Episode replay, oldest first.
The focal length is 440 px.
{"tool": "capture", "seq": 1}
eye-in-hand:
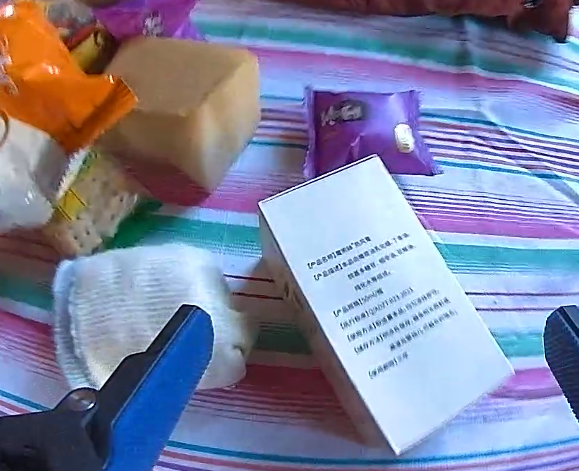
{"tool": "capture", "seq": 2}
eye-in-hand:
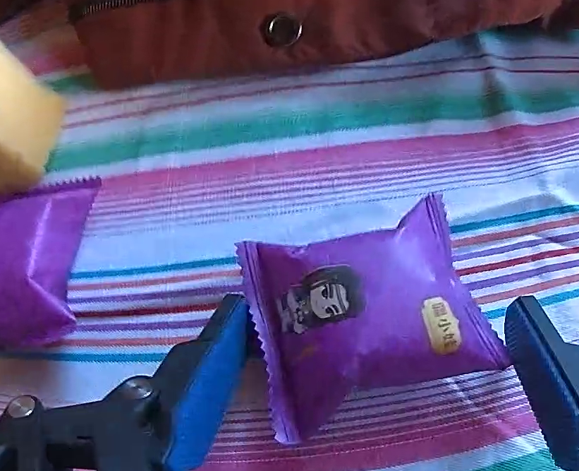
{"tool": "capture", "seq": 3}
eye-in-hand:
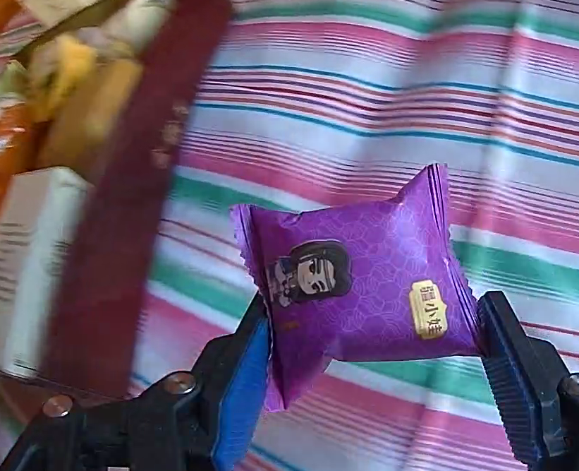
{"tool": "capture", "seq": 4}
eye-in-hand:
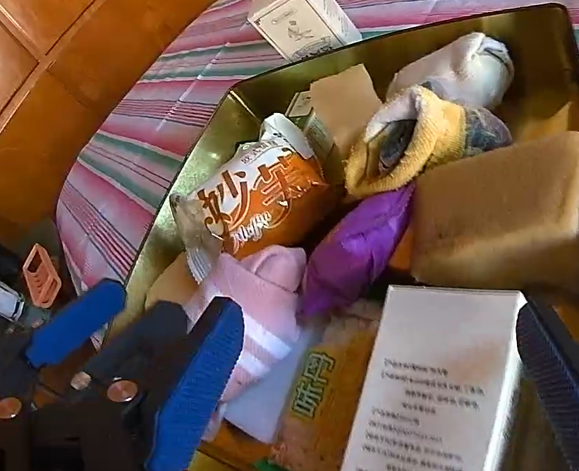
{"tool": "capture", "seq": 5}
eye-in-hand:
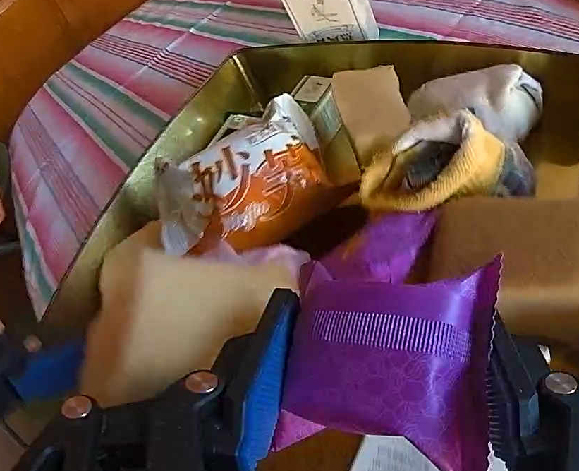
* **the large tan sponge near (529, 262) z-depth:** 13.8 cm.
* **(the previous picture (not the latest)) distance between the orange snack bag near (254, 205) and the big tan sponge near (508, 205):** 13.5 cm.
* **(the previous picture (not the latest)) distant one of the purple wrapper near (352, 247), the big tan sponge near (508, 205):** The purple wrapper.
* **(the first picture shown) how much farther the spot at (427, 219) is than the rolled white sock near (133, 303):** 6.1 cm.
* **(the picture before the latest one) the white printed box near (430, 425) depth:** 12.4 cm.
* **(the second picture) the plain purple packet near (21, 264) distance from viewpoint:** 11.6 cm.
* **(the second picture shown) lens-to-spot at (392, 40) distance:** 15.2 cm.
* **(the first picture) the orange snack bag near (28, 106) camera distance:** 13.7 cm.
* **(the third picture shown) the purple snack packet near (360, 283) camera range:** 9.8 cm.
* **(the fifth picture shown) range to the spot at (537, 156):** 22.1 cm.
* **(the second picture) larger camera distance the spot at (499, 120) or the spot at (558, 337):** The spot at (499, 120).
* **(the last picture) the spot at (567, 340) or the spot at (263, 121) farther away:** The spot at (263, 121).
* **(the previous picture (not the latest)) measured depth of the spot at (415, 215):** 17.8 cm.
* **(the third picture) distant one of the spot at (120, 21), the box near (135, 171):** The spot at (120, 21).
